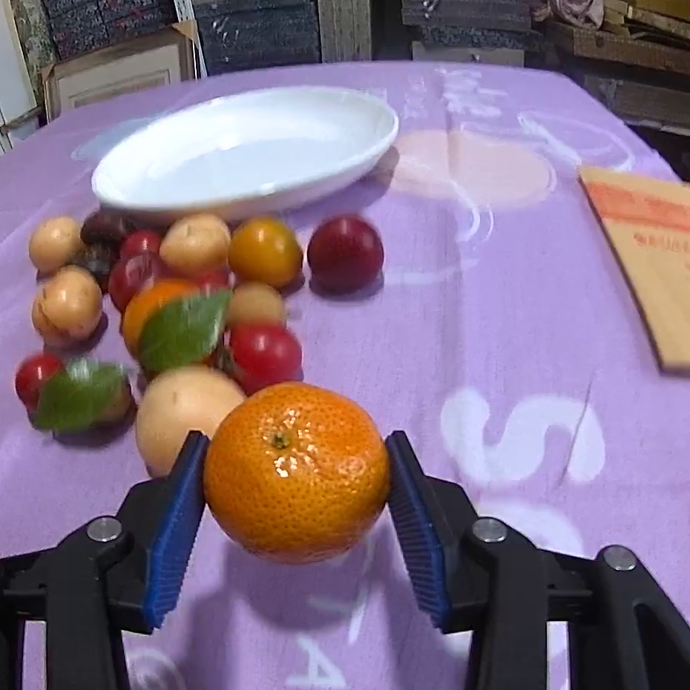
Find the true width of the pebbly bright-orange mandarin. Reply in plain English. The pebbly bright-orange mandarin has a width of 44 millimetres.
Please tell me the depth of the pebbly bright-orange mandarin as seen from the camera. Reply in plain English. The z-distance from the camera to the pebbly bright-orange mandarin is 95 millimetres.
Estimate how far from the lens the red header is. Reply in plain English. The red header lies at roughly 256 millimetres from the camera.
